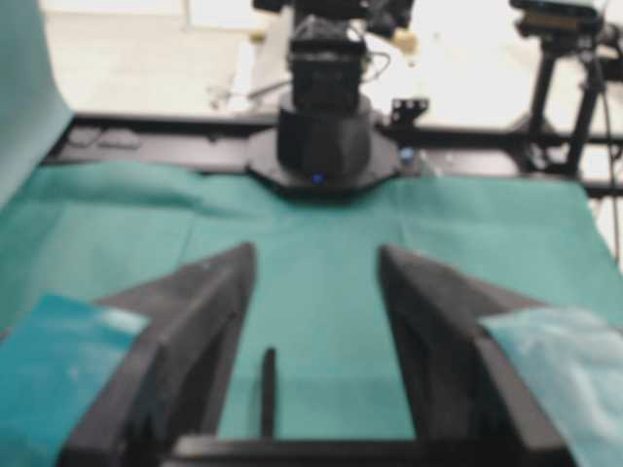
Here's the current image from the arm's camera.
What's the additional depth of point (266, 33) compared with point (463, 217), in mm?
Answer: 2872 millimetres
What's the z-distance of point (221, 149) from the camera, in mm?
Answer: 901 millimetres
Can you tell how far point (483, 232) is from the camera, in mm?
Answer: 714 millimetres
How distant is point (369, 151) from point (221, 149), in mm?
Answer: 229 millimetres
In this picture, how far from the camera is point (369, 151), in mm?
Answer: 798 millimetres
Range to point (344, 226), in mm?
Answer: 712 millimetres
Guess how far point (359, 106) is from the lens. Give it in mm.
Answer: 759 millimetres
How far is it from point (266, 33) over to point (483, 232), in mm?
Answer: 3148 millimetres
